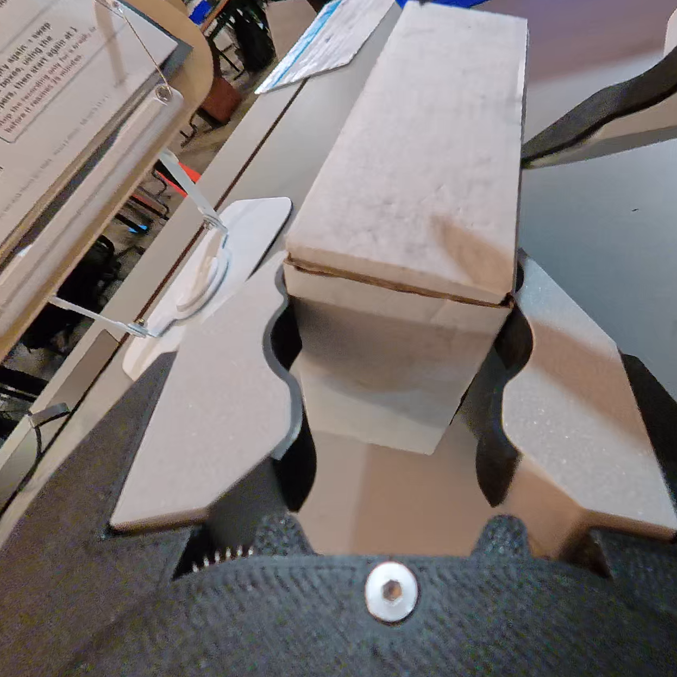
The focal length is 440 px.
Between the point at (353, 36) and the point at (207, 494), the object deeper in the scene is the point at (353, 36).
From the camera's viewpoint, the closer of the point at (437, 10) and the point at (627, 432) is the point at (627, 432).
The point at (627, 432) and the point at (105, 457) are 0.085 metres apart.
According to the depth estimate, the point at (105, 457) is 0.078 metres from the camera.
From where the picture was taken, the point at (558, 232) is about 0.201 metres away.
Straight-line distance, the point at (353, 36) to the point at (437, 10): 0.497 metres.
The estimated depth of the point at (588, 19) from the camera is 0.255 metres.
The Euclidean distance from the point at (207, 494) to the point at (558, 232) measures 0.200 metres.
